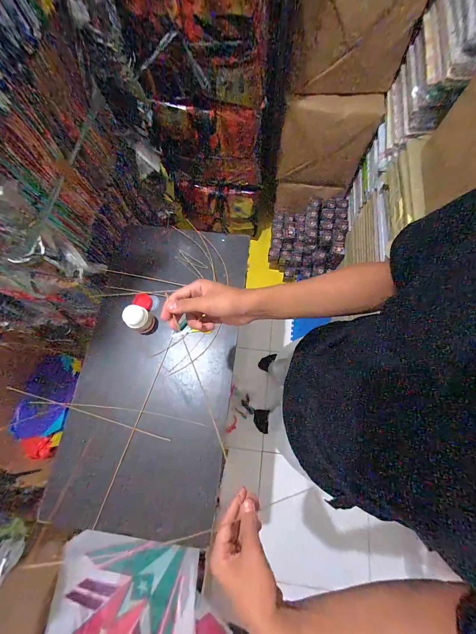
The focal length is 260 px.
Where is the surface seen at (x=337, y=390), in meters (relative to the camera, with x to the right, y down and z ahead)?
(0.175, 0.129, 0.452)

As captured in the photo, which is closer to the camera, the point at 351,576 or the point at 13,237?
the point at 13,237

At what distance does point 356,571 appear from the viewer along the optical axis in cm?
114.8

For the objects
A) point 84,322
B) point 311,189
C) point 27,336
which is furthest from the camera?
point 311,189

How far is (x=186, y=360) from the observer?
26.42 inches

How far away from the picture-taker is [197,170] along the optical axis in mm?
1203

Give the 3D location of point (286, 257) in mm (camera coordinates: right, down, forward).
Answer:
(273, -333, 1445)

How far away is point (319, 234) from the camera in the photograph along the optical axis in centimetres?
133.6

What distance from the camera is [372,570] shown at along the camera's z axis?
115.0 centimetres

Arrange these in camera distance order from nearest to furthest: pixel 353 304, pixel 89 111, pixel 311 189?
pixel 353 304 → pixel 89 111 → pixel 311 189

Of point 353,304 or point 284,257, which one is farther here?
point 284,257

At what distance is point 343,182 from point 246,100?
25.25 inches

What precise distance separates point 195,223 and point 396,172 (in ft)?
3.271

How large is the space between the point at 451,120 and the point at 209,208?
1.003 m

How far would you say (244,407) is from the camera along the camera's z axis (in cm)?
135.1

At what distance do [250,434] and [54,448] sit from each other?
903 mm

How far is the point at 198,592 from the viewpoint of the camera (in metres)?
0.789

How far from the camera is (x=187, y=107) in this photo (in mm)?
925

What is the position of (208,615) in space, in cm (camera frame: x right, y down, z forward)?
(-8.9, 89.3, 77.3)

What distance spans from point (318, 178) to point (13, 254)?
4.206ft

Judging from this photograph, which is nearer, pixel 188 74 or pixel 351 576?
pixel 188 74

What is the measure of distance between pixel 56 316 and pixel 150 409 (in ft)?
2.247

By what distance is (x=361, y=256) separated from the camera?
1112mm
